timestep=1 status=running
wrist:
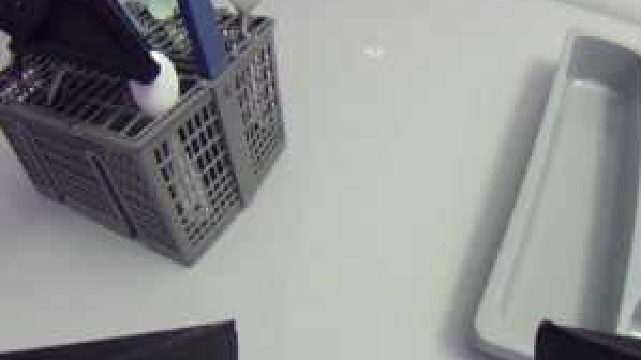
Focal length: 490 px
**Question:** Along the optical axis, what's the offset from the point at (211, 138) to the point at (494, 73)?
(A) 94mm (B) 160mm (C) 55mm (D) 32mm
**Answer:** B

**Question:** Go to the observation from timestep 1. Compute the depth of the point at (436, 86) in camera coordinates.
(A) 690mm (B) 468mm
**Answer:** B

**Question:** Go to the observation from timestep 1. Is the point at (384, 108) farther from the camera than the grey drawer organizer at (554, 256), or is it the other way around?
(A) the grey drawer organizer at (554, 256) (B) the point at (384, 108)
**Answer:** B

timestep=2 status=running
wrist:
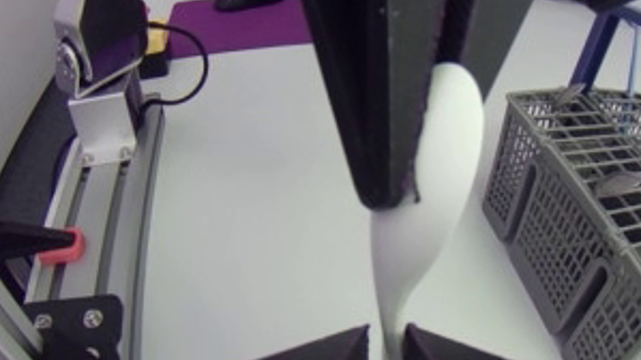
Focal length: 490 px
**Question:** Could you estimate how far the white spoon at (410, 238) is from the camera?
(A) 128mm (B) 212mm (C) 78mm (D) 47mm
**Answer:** C

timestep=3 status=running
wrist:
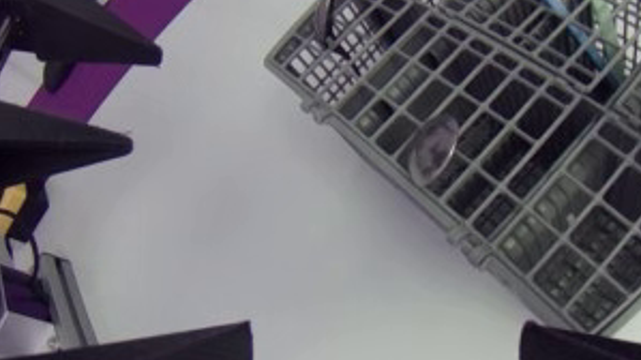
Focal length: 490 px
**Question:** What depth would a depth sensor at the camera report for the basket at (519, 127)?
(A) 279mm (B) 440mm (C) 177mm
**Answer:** C

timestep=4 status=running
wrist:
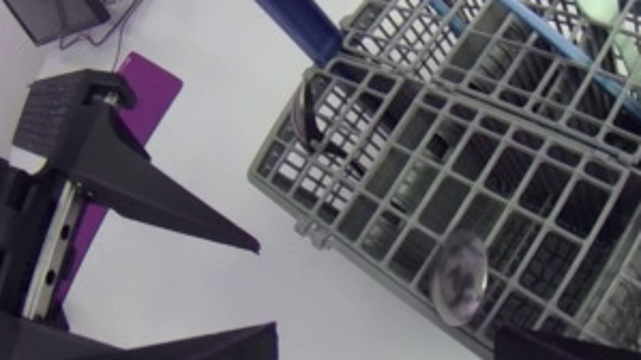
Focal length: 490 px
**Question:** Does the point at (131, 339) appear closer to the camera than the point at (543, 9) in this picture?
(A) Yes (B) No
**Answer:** B

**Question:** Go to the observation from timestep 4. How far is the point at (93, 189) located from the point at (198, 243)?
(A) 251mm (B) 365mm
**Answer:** A

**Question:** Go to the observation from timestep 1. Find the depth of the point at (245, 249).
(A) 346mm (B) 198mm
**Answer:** A

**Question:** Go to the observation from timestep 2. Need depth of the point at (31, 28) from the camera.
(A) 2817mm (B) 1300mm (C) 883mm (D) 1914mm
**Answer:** D

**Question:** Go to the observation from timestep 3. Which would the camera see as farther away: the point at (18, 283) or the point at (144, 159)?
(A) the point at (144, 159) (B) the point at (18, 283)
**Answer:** A

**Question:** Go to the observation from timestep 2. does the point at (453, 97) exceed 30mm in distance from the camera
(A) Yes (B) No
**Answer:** A

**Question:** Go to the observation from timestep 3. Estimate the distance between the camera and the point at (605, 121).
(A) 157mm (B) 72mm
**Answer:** A

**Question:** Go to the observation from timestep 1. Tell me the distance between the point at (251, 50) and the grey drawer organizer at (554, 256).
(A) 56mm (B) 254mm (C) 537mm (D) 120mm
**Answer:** B

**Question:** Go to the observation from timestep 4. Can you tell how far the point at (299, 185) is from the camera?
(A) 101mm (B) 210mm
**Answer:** B

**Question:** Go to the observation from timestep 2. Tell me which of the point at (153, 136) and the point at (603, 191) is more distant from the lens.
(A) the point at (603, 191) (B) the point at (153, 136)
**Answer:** B

